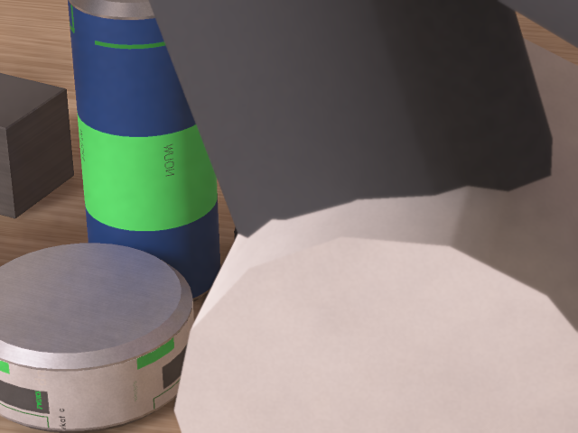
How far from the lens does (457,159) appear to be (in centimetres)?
42.1

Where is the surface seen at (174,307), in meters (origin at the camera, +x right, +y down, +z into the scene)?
(-0.042, 0.033, 0.679)

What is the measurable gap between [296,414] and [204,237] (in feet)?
0.998

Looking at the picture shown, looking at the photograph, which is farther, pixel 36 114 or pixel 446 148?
pixel 36 114

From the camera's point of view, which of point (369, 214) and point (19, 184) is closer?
point (369, 214)

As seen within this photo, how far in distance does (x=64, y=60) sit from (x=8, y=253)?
0.636 ft

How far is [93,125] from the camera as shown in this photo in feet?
2.309

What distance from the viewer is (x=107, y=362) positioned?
0.655 metres

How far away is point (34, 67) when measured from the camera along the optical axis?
0.945m

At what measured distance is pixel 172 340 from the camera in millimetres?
671

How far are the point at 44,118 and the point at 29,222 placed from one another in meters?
0.046

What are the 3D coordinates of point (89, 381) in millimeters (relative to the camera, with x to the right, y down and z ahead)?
(-71, 58, 656)

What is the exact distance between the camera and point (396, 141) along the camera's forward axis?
41.5 centimetres

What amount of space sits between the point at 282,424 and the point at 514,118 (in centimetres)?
9.0

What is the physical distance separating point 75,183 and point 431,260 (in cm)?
45.2

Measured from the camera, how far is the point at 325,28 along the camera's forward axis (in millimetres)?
403

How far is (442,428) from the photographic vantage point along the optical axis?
0.425 m

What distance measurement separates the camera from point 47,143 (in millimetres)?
817

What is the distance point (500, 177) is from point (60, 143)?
0.426 meters

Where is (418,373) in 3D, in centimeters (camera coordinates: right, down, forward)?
(2.9, 3.6, 41.9)

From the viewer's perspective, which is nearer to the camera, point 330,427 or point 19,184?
point 330,427
